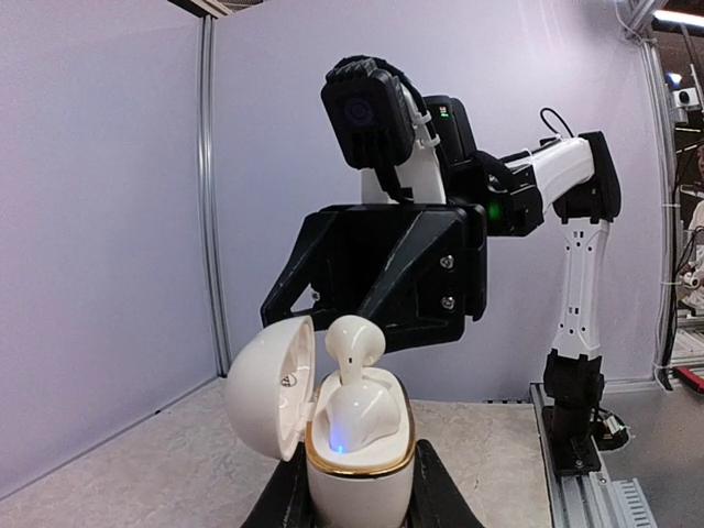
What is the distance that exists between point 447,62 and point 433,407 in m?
0.679

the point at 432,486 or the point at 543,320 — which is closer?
the point at 432,486

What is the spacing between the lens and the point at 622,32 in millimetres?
566

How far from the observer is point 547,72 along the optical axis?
0.637 m

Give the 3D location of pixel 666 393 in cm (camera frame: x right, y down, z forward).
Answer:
(61.0, 25.1, 55.6)

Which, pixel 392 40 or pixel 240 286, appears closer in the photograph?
pixel 392 40

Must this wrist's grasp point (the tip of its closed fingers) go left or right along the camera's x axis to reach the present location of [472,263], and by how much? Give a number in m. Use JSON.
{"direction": "right", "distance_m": 0.059}

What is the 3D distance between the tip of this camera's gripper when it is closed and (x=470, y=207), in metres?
0.139

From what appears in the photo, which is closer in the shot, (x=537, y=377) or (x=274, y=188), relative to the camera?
(x=537, y=377)

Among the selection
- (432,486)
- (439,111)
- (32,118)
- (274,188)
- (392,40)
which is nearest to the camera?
(432,486)

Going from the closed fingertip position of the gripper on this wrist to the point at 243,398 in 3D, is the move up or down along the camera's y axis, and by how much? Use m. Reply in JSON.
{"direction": "up", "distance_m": 0.022}

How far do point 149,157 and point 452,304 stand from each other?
770 millimetres

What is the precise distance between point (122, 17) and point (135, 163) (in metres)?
0.330

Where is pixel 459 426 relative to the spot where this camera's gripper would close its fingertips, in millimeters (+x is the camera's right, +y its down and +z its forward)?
(179, 224, 512)

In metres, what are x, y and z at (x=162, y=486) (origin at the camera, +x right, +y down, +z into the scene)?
(-0.276, 0.320, 0.451)

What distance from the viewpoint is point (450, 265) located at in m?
0.184

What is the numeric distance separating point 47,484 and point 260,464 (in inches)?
13.91

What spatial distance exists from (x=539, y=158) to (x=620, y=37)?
547 millimetres

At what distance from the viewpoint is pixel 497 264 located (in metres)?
0.728

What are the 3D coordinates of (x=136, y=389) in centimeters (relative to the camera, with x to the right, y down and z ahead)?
(-44.1, 25.5, 68.1)

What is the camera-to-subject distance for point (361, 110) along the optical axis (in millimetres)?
173

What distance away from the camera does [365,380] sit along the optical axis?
8.1 centimetres

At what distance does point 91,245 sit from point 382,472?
72.6cm

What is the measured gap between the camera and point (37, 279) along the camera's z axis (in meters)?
0.489

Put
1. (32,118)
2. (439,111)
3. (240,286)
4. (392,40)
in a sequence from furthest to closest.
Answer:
(240,286)
(392,40)
(32,118)
(439,111)

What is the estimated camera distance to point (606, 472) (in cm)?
39.9

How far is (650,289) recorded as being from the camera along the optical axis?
62.3cm
